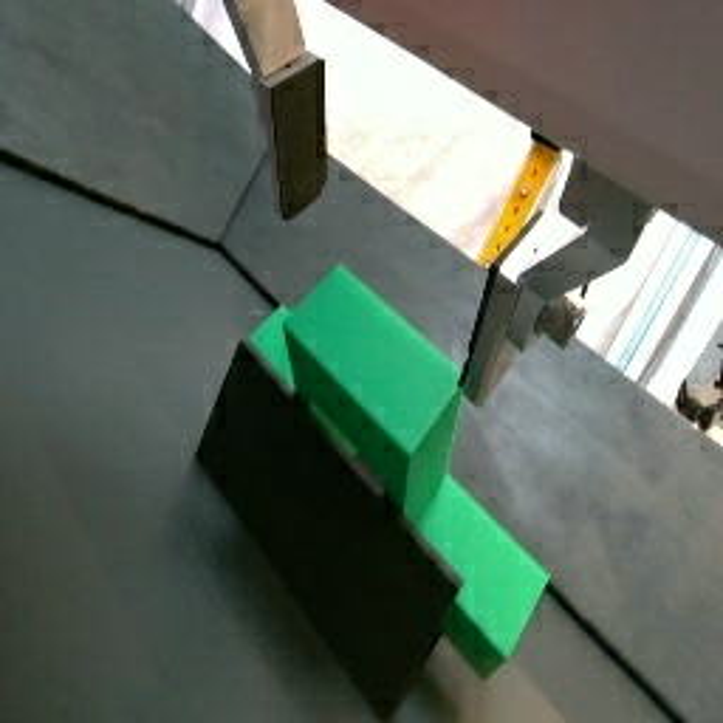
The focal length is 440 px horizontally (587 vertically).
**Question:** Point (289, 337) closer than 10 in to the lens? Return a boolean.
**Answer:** true

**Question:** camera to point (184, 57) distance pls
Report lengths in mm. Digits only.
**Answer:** 493

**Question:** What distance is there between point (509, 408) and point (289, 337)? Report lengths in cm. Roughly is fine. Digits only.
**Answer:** 31

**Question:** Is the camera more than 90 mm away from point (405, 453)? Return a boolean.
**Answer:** true

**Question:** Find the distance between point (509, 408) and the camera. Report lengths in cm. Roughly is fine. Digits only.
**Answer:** 42

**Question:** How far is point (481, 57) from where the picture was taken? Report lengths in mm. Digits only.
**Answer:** 66

